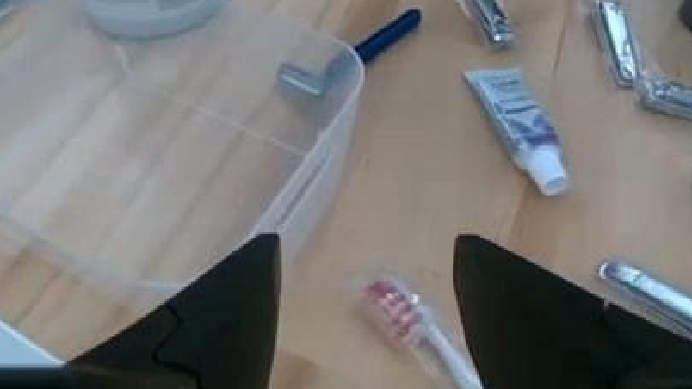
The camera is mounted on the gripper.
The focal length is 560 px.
The depth of the spot at (553, 317) is 3 in.
The depth of the spot at (448, 31) is 15 in.
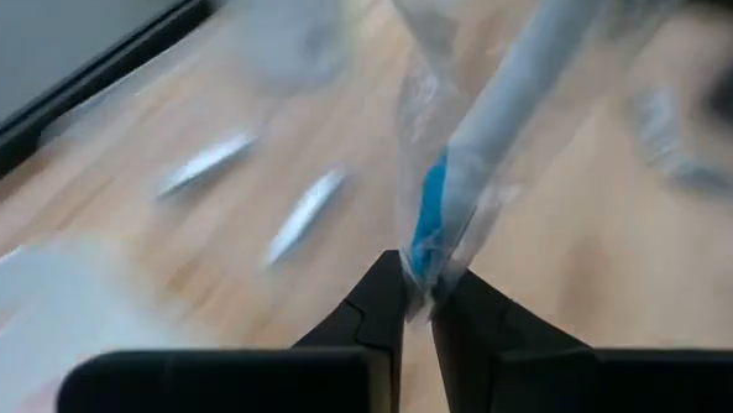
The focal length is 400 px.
The depth of the spot at (558, 288) is 10 in.
The depth of the spot at (380, 14) is 17 in.
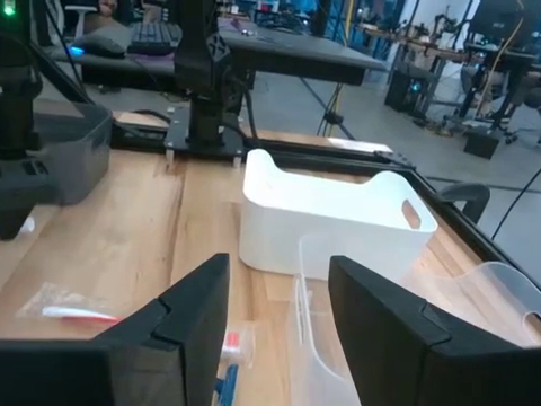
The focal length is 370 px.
The depth of the spot at (318, 323) is 13 in.
The depth of the spot at (480, 29) is 143 in.
